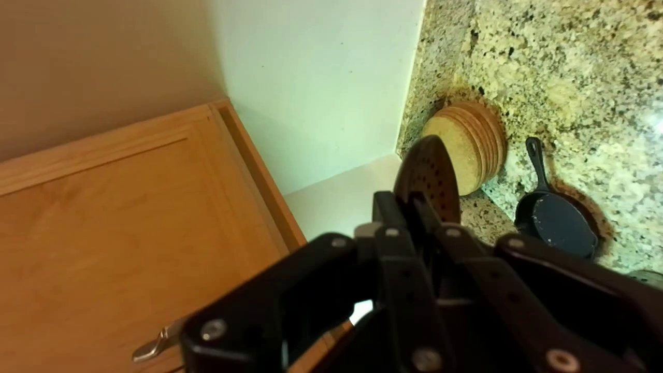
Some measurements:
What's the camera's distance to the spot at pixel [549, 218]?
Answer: ~70.9 cm
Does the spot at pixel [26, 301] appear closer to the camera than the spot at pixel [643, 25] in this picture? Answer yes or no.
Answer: yes
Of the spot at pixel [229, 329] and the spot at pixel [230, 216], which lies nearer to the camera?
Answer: the spot at pixel [229, 329]
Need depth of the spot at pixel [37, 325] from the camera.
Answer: ~35.3 cm
